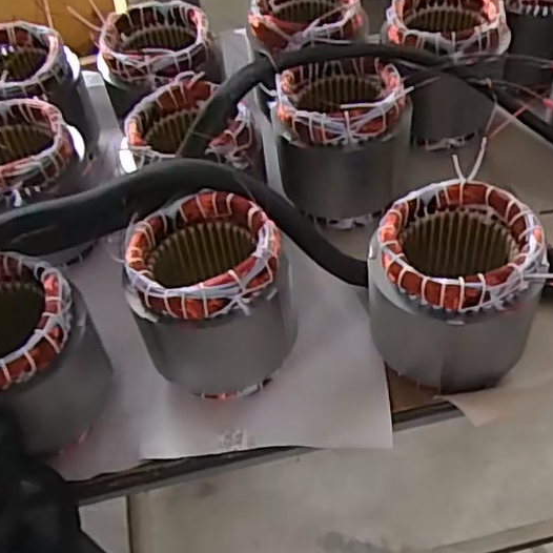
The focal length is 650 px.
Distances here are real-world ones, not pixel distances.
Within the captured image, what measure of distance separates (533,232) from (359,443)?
0.242 meters

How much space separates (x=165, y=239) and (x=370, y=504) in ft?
3.019

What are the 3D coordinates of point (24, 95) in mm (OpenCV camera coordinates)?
(-282, -202, 754)

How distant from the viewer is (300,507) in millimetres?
1317

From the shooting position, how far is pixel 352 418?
0.619 metres

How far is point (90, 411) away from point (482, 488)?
996mm

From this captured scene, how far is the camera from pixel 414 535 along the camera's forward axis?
4.311 ft

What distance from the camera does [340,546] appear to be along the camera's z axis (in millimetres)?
1299

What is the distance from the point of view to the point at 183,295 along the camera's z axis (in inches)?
21.50

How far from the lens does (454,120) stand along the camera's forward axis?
2.876 ft

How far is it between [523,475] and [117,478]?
1.045 metres

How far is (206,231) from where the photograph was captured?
0.644 metres

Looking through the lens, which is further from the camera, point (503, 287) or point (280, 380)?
point (280, 380)

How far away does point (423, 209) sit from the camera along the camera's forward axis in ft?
2.007

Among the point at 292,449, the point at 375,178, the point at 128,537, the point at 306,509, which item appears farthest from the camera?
the point at 306,509

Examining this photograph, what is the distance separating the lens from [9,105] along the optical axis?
28.35 inches

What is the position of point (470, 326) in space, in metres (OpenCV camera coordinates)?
(0.164, 0.042, 0.545)

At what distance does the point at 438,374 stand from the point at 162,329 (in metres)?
0.254

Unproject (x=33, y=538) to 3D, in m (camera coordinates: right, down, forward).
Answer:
(-0.219, 0.236, 0.579)

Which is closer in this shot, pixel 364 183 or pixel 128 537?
pixel 364 183

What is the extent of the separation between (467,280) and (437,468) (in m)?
0.948

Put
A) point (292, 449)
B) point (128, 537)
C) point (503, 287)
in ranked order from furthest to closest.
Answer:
point (128, 537) → point (292, 449) → point (503, 287)

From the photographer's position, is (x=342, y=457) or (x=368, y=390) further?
(x=342, y=457)
